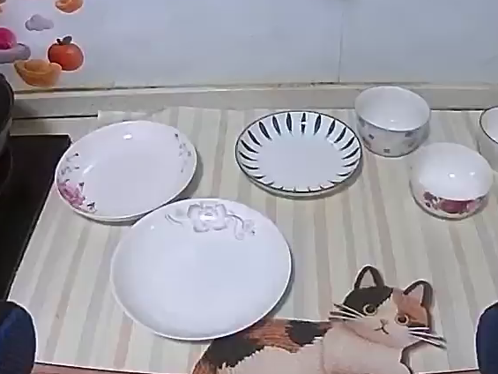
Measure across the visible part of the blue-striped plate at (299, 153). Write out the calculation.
Actual span ≈ 18.6 cm
Edge pixels: (235, 154), (361, 154)
Span in pixels = 361 - 235 = 126 px
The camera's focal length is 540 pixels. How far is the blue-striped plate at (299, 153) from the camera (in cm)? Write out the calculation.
Distance = focal length * actual span / span in pixels = 540 * 18.6 / 126 = 79.7 cm
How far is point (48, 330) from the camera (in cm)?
57.7
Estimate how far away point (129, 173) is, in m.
0.791
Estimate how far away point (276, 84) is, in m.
0.883
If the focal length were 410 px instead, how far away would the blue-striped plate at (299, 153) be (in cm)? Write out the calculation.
Distance = focal length * actual span / span in pixels = 410 * 18.6 / 126 = 60.5 cm
